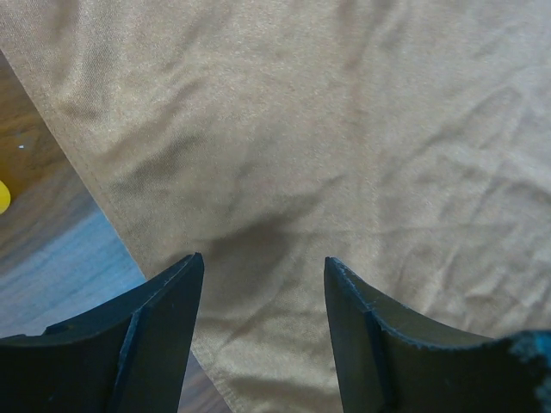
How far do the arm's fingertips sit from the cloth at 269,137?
6.2 cm
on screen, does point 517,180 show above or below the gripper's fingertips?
above
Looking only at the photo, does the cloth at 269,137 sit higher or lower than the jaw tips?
higher
